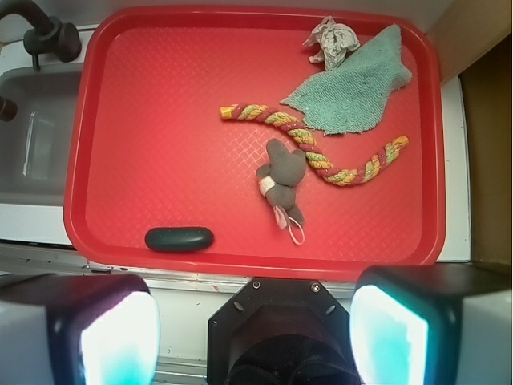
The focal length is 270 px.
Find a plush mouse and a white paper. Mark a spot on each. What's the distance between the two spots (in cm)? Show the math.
Plush mouse: pixel (283, 177), depth ≈ 28.3 cm
White paper: pixel (330, 39), depth ≈ 27.8 cm
Gap in the image plane ≈ 15.9 cm
Depth gap = 28.3 - 27.8 = 0.5 cm
Total distance = √(gap in the image plane² + depth gap²) = √(15.9² + 0.5²) = 15.9 cm
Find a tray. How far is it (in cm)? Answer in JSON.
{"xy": [159, 104], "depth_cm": 32.6}
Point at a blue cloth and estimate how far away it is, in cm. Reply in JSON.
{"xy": [353, 96], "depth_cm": 29.6}
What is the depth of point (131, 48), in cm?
33.5
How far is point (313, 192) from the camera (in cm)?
30.6
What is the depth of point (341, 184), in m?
0.300
